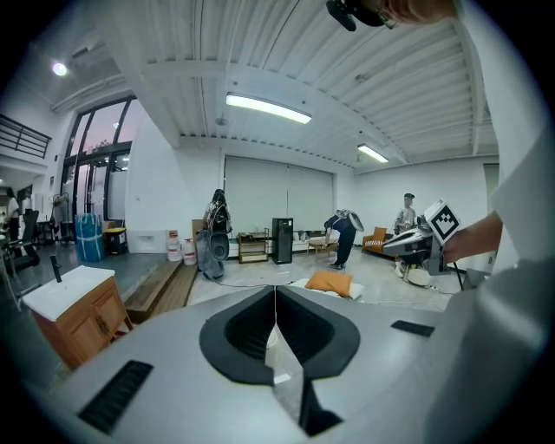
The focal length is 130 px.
**How far off is pixel (244, 164) from whoever took this picture, in metres? Round it. Reply in plain English.**
Pixel (244, 164) sits about 3.2 m away.

**Where along the depth axis is pixel (313, 153), counting from the camera, in metres? Round it. Reply in plain English.**
Approximately 3.6 m.

**For the log: distance between pixel (369, 157) and pixel (238, 200), in metres? Round it. Reply in plain English.**
I'd say 4.1 m.

**Distance of pixel (369, 157) from the lens, in metres? Round it. Reply in plain English.**
Estimated at 3.3 m.

**What is the depth value of pixel (356, 153), in metres? Round it. Reply in plain English.**
3.2 m.

